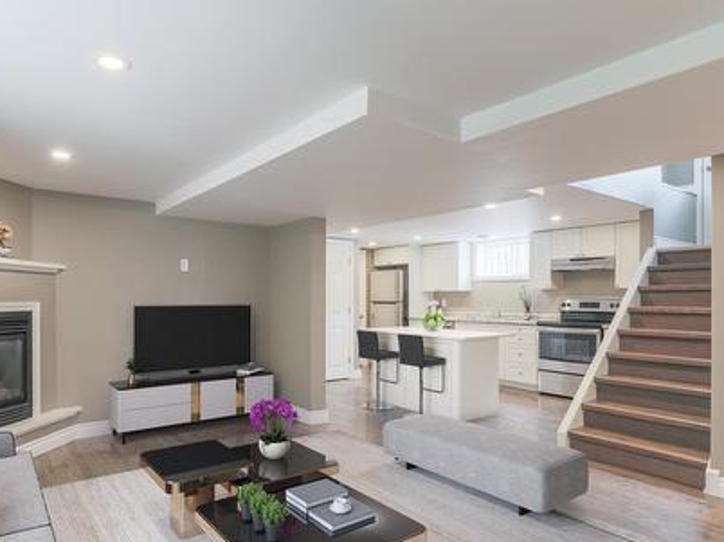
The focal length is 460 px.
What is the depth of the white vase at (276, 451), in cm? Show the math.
Edges: (257, 447), (290, 448)
Physical size ≈ 20.0 cm
Size in the image = √((290 - 257)² + (448 - 447)²) = 33 px
Distance = focal length · physical size / size in the image = 460 · 20.0 / 33 = 278.8 cm
